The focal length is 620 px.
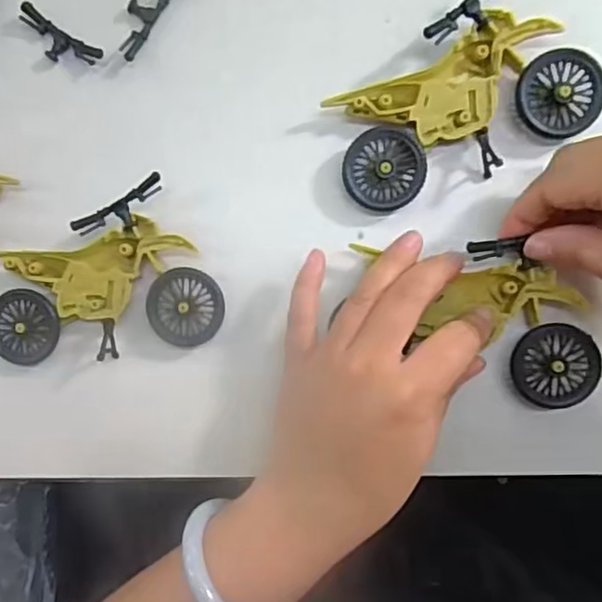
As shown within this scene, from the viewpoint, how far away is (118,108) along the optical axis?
0.306 metres

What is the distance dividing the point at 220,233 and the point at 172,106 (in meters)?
0.067

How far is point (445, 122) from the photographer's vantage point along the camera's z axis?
0.302m

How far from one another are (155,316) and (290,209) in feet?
0.279

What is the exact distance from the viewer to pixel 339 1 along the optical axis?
313 millimetres

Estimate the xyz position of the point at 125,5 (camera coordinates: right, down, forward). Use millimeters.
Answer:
(-88, -146, 306)

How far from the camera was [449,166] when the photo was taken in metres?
0.312

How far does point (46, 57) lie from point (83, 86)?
0.080ft

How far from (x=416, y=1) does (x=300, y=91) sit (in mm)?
68

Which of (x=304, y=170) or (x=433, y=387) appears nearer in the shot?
(x=433, y=387)

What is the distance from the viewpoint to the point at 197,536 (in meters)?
0.276

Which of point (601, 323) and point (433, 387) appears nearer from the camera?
point (433, 387)

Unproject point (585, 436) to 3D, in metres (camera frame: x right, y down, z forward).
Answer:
(0.135, 0.065, 0.312)

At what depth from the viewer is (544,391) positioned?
0.299 meters

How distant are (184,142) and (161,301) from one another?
0.080 m

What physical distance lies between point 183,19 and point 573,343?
0.791 feet

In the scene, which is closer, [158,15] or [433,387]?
[433,387]

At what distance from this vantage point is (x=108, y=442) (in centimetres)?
30.3

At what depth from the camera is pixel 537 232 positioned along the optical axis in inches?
11.33

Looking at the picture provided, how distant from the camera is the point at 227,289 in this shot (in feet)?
1.004

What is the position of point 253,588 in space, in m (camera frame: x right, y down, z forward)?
(-0.021, 0.124, 0.261)
